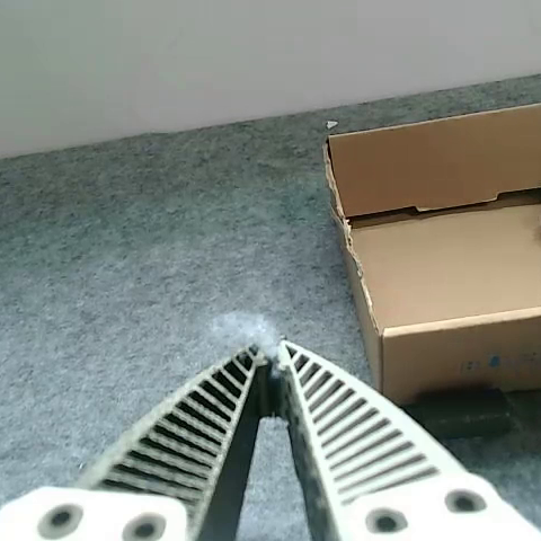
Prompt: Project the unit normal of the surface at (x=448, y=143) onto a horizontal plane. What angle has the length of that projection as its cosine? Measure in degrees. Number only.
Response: 22

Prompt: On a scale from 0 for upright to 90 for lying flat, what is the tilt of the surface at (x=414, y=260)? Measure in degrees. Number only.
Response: 89

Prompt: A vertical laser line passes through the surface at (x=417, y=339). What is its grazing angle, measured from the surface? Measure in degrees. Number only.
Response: 2

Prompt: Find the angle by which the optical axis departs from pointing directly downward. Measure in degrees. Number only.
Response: 48

